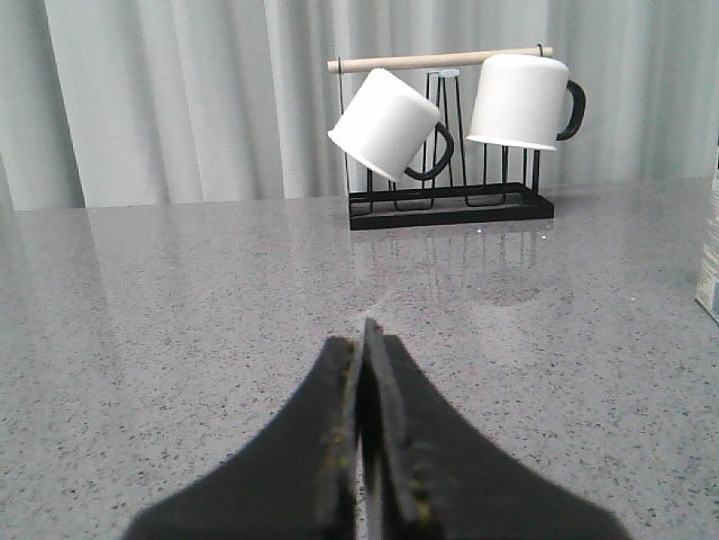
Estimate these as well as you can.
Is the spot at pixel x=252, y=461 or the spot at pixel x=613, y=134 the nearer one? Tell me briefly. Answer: Closer: the spot at pixel x=252, y=461
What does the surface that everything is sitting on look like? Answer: It is a grey, finely speckled surface, like a stone-look countertop.
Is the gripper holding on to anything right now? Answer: No, the gripper doesn't appear to be holding anything.
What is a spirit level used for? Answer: It is used to check whether a surface is perfectly horizontal or vertical.
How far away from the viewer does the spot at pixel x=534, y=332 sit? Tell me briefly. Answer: It's 14.2 inches away.
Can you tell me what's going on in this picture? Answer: Two white mugs with black handles hang upside down on a black rack with a wooden bar, standing on a speckled surface, with dark gripper fingers in the foreground.
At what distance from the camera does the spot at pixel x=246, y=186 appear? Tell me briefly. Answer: The spot at pixel x=246, y=186 sits about 29.9 inches away.
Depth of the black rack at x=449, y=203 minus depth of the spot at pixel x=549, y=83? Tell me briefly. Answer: 6.0 inches more distance.
